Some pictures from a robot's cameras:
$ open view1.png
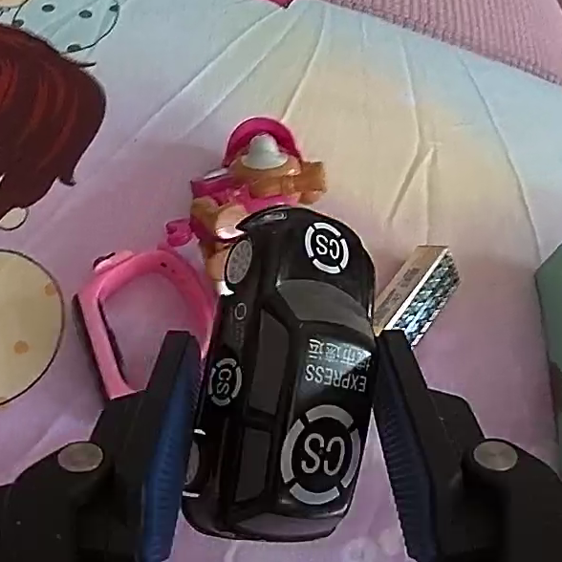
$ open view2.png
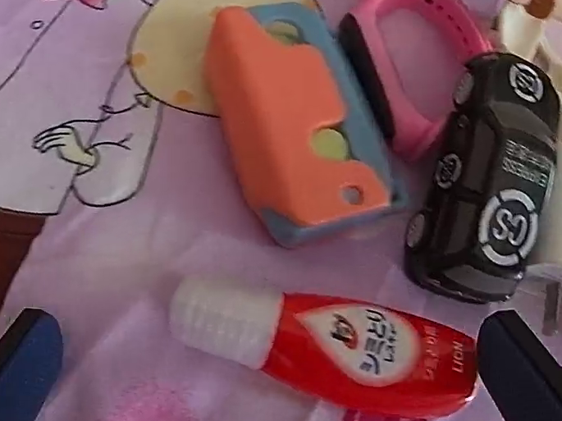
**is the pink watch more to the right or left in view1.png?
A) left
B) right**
A) left

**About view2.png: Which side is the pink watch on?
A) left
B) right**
B) right

